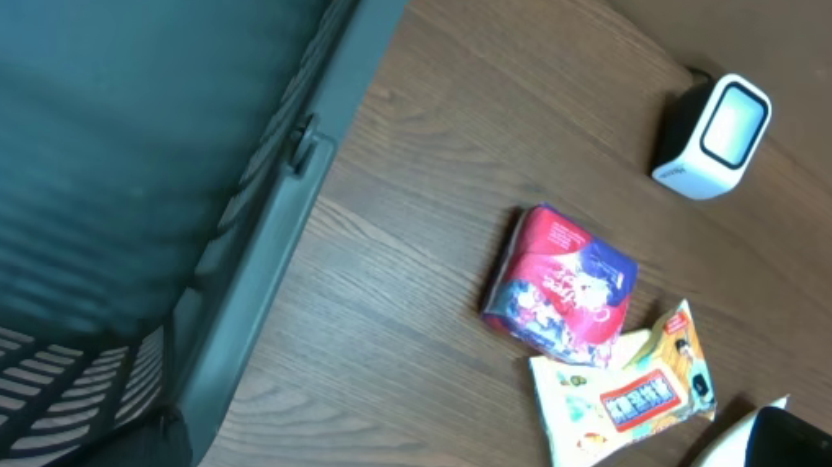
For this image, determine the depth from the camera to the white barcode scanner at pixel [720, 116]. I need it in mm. I'd estimate 575 mm.
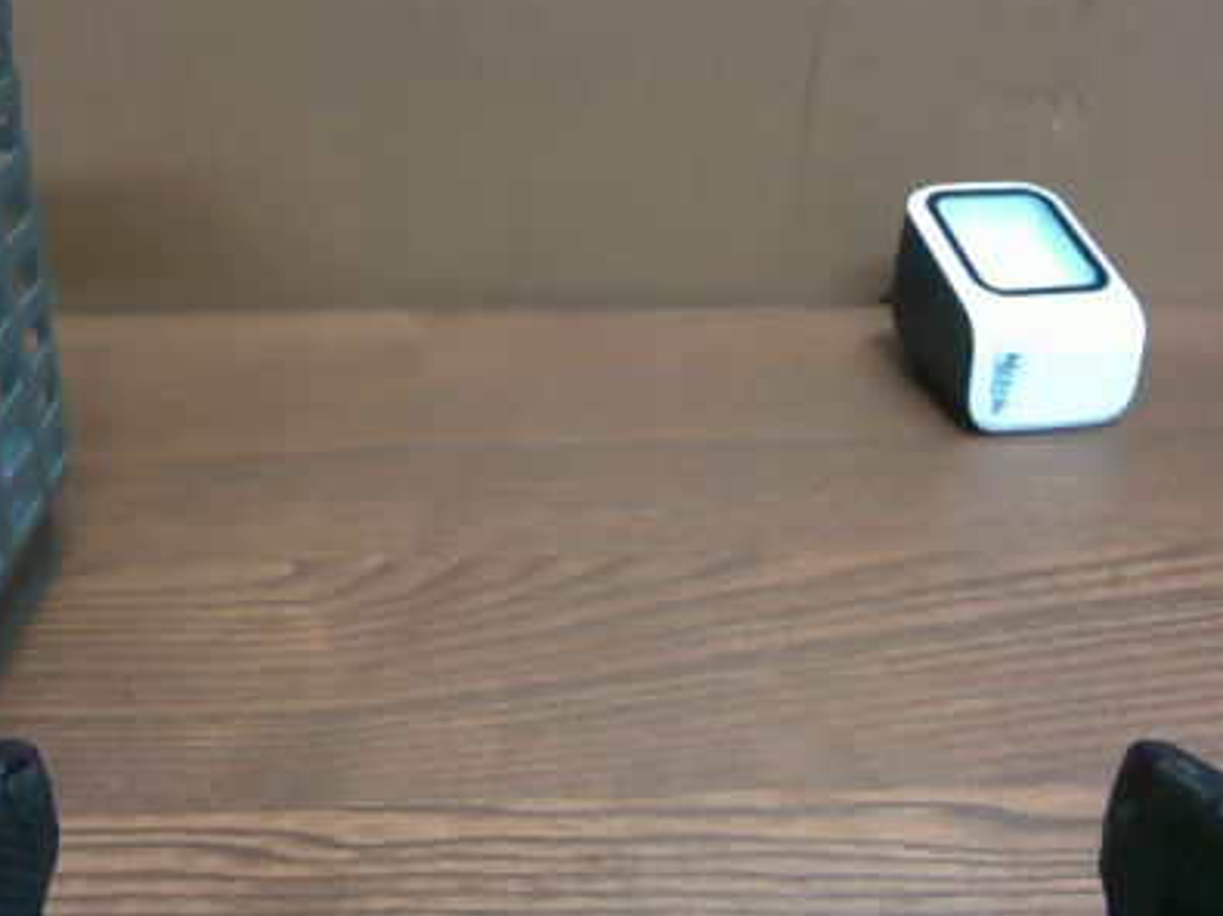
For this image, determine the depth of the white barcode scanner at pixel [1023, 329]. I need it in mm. I'd estimate 460 mm.
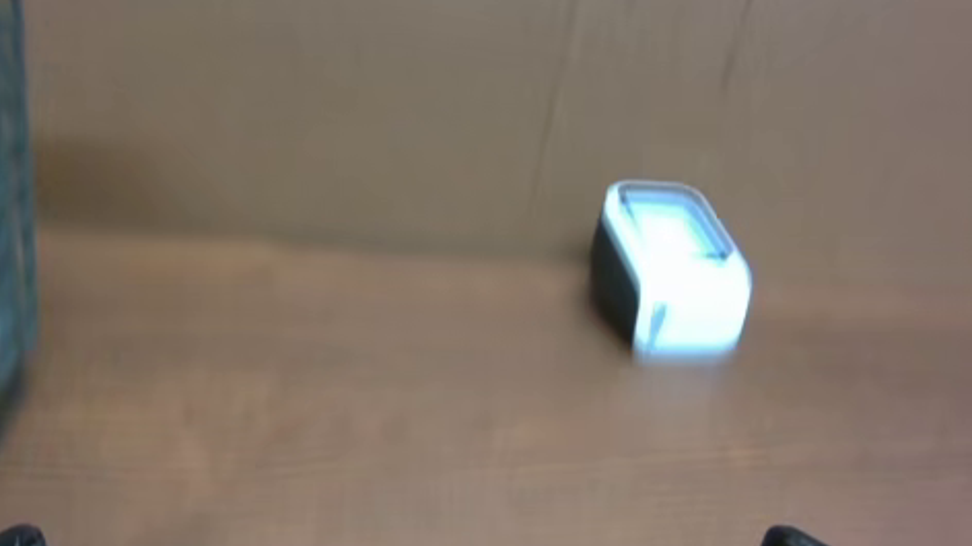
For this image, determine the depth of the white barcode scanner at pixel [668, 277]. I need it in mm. I'd estimate 475 mm.
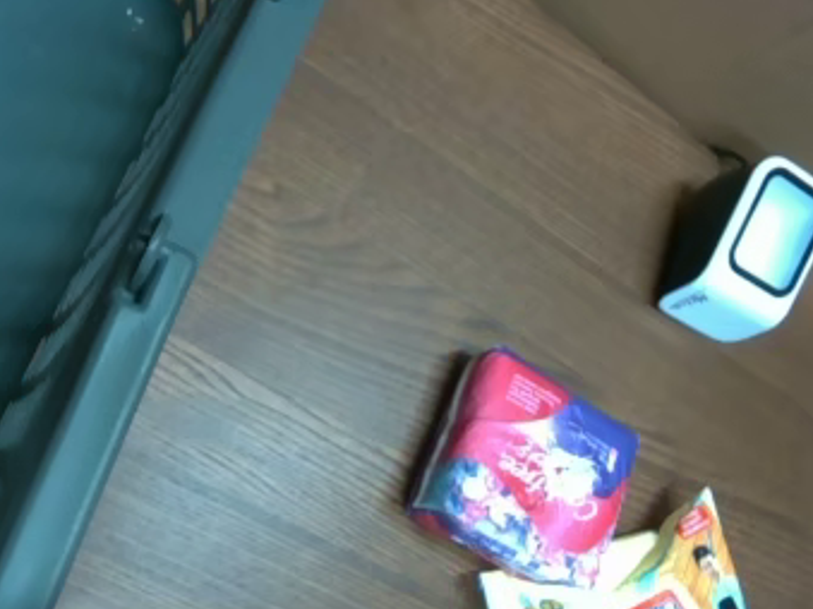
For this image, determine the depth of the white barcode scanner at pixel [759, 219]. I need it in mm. I'd estimate 575 mm.
